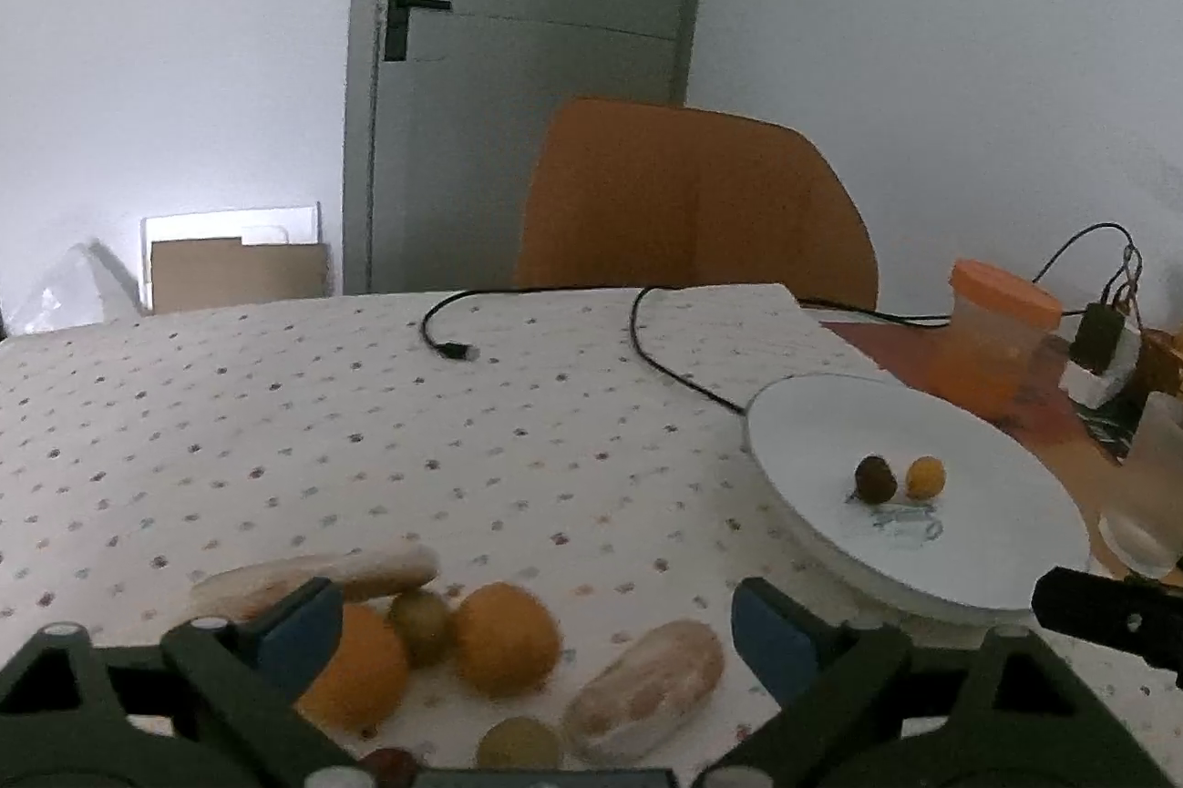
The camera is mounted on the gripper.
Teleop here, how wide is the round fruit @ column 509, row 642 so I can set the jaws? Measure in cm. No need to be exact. around 3 cm
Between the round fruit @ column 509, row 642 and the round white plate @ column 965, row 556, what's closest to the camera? the round fruit
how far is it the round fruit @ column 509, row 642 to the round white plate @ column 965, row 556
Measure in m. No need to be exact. around 0.25 m
